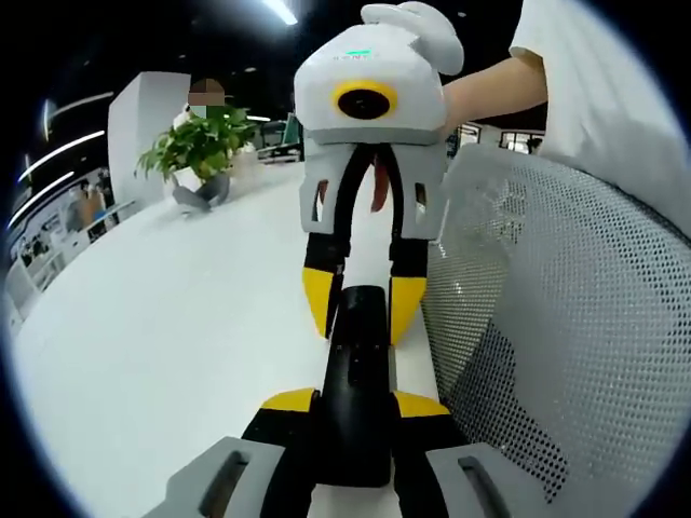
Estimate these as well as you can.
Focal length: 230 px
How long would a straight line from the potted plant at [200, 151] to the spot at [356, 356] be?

Roughly 0.646 metres.

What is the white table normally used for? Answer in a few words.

Placing things on

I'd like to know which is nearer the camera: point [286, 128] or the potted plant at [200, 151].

The potted plant at [200, 151].

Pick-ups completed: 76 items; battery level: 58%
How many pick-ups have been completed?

76 items have been picked up so far.

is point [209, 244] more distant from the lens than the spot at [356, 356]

Yes.

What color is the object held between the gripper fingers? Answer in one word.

Black

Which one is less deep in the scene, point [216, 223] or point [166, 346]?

Point [166, 346].

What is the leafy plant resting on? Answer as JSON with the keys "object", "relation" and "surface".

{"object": "leafy plant", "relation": "on", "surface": "white table"}

